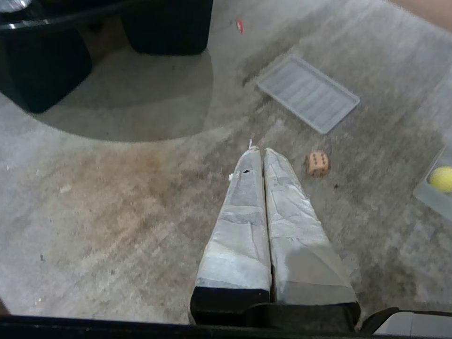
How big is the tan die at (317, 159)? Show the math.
Real size: about 7.0 cm
Opposite edges: (317, 150), (317, 177)
Apparent size = 177 - 150 = 27 px
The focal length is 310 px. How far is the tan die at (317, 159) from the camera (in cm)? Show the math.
Depth = focal length * real size / apparent size = 310 * 7.0 / 27 = 80.4 cm
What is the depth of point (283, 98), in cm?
93.2
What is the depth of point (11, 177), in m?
0.791
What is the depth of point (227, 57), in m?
1.014
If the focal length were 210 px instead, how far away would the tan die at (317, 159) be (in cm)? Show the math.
Depth = focal length * real size / apparent size = 210 * 7.0 / 27 = 54.4 cm
